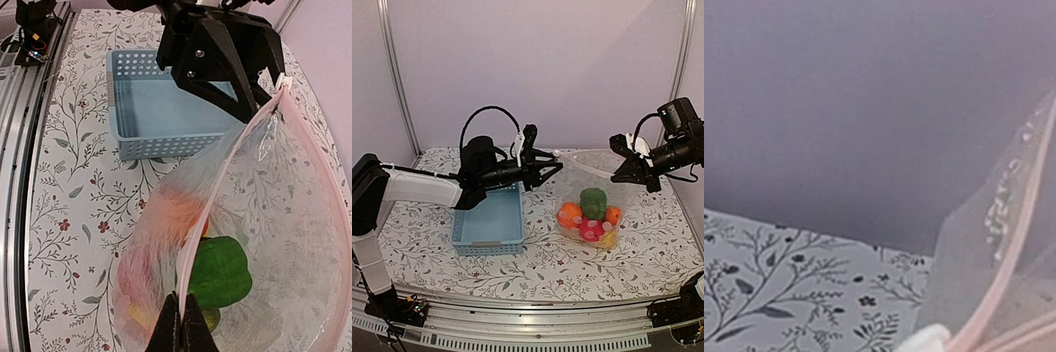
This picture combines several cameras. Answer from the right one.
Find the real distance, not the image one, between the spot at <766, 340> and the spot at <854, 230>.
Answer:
The distance is about 252 mm.
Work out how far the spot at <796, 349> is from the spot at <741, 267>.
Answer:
Straight line: 145 mm.
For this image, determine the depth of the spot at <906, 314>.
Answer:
About 567 mm from the camera.
